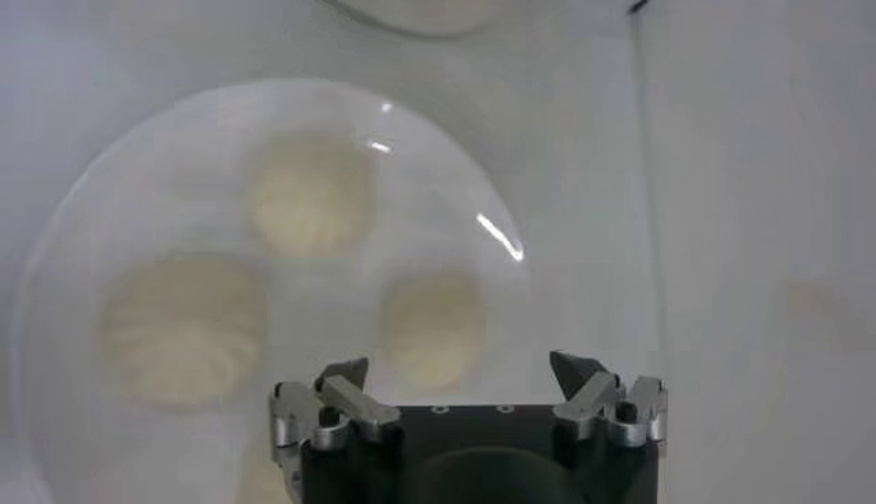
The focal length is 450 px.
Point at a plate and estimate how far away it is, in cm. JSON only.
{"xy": [152, 178], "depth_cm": 24.3}
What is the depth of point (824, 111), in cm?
36.2
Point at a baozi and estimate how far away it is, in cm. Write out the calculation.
Pixel: (434, 326)
Edge pixels: (434, 275), (434, 392)
Apparent size = 392 - 275 = 117 px
True size: about 8.4 cm
Distance from the camera = focal length * true size / apparent size = 450 * 8.4 / 117 = 32.3 cm
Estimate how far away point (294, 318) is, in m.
0.28
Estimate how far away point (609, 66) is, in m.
0.47
